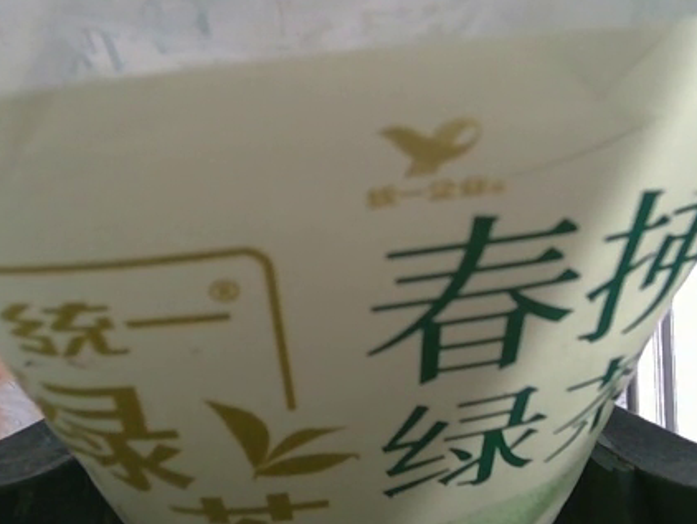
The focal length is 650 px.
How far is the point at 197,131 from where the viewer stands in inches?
1.64

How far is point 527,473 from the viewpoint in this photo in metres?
0.07

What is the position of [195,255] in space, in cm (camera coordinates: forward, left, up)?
(4.6, 1.1, 0.0)

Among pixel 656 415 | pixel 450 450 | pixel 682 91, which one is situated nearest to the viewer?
pixel 682 91

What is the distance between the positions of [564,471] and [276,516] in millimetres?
34

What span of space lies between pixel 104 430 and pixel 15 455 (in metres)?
0.02

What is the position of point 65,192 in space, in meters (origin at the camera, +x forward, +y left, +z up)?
(0.043, 0.019, 0.005)

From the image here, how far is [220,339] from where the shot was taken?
2.02 inches

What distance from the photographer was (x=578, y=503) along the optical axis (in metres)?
0.08

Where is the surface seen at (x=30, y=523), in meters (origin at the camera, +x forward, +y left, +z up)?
(0.063, 0.031, -0.026)

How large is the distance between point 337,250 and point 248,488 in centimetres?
3.0

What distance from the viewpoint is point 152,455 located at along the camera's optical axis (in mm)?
62

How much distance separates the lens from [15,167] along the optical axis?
0.04 meters

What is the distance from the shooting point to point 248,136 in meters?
0.04

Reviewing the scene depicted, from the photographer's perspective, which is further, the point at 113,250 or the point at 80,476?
the point at 80,476

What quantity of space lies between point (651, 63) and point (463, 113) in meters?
0.01

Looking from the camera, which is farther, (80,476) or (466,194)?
(80,476)

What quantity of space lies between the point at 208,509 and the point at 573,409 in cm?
3.9

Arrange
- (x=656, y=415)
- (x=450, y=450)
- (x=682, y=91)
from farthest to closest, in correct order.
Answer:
(x=656, y=415), (x=450, y=450), (x=682, y=91)

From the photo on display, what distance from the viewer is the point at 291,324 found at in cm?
5.1

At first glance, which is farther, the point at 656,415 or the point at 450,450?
the point at 656,415

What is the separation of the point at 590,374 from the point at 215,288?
0.04 meters

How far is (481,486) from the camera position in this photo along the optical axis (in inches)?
2.71
